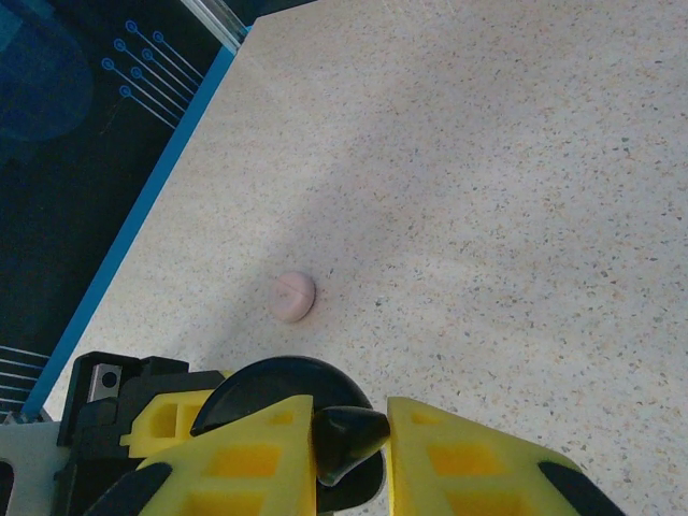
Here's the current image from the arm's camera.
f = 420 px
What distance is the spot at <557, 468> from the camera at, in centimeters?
The distance between the lens and the spot at <557, 468> is 6.1 centimeters.
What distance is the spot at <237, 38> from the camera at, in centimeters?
The distance between the lens and the spot at <237, 38> is 77.1 centimeters.
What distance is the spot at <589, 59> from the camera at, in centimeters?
The distance between the lens and the spot at <589, 59> is 34.5 centimeters.
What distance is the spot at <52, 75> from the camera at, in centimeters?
The distance between the lens and the spot at <52, 75> is 59.9 centimeters.
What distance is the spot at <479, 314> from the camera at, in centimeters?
The distance between the lens and the spot at <479, 314> is 30.8 centimeters.
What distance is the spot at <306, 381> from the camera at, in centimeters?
The distance between the lens and the spot at <306, 381> is 10.8 centimeters.
